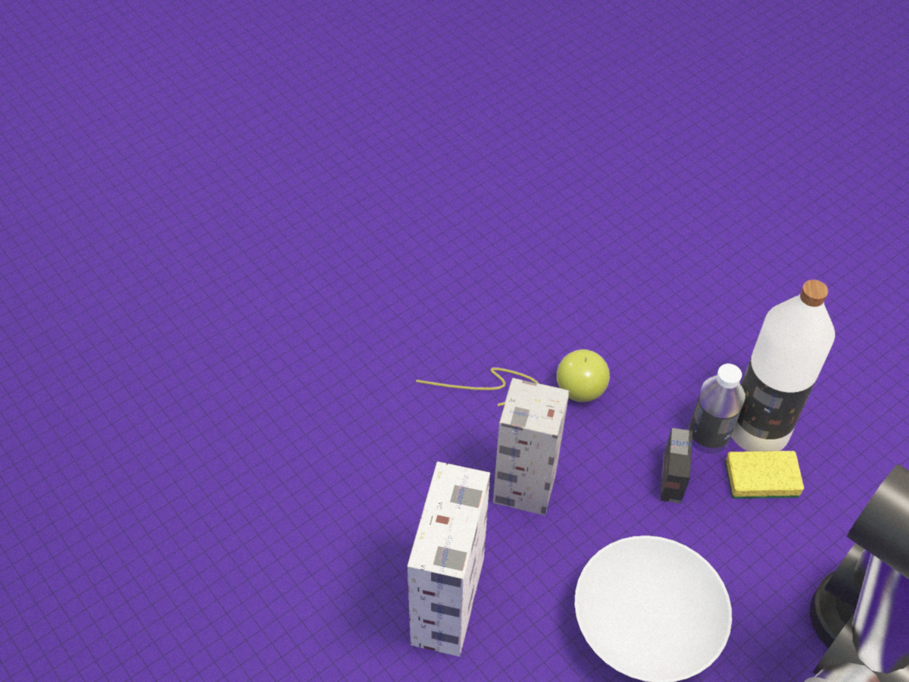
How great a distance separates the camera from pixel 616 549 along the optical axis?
4.897 ft

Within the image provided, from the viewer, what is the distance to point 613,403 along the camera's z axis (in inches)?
66.54

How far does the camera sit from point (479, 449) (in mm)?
1640

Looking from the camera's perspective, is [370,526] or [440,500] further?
[370,526]

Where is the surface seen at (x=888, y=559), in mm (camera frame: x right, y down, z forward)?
(416, 209, 1123)

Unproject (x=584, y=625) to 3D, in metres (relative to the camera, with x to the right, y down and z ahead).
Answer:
(0.159, 0.349, 1.439)

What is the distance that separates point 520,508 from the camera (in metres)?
1.581

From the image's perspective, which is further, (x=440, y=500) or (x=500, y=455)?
(x=500, y=455)

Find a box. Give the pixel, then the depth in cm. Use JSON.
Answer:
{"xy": [676, 465], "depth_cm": 154.8}

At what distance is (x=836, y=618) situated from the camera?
4.785ft

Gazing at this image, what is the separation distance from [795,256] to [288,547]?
0.920 metres

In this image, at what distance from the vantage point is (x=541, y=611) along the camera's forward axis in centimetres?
149.6

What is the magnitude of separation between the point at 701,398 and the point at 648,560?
23.1 cm

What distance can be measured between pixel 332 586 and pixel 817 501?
665 mm

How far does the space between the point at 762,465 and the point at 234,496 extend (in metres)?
0.720

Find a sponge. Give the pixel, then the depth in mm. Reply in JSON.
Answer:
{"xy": [763, 474], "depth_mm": 1593}

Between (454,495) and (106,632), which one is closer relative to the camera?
(454,495)

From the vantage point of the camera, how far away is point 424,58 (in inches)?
84.28

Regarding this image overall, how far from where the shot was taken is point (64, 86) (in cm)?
208.3
